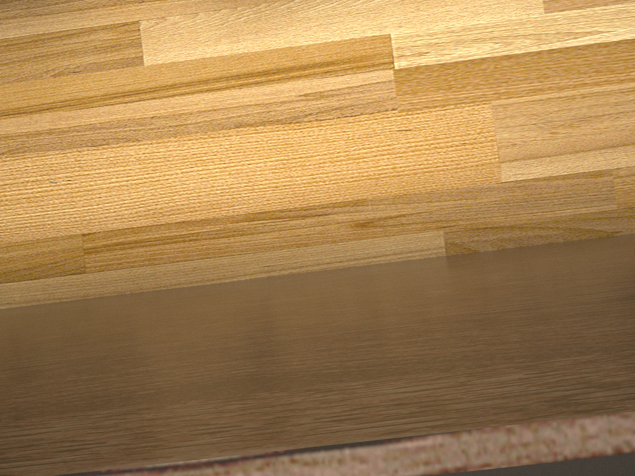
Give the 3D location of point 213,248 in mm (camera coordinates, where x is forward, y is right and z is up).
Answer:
(1259, -239, -76)

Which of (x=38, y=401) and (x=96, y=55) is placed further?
(x=96, y=55)

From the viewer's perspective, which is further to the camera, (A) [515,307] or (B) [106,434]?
(A) [515,307]

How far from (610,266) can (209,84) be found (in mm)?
904

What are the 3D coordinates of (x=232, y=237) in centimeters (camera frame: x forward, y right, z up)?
(126, -20, -5)

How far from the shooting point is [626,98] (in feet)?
4.06

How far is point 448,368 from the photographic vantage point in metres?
0.37

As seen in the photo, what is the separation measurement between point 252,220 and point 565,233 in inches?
27.9

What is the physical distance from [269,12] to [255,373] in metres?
1.03

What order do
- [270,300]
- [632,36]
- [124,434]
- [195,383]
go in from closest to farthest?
[124,434], [195,383], [270,300], [632,36]

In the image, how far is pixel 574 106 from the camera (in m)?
1.24

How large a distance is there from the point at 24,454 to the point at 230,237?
95 cm

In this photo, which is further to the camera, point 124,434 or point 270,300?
point 270,300

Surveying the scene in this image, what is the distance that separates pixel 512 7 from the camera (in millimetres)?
1246

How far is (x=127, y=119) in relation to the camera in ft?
4.16

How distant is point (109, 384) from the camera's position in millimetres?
442

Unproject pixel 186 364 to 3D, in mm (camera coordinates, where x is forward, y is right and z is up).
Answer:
(482, -114, -131)

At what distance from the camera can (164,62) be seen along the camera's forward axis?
49.9 inches

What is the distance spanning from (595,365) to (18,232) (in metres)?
1.27

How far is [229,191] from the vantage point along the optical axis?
49.6 inches

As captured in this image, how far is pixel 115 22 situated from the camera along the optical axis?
1.27 m

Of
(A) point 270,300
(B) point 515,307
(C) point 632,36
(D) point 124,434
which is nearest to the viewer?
(D) point 124,434

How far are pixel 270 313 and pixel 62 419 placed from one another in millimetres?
360
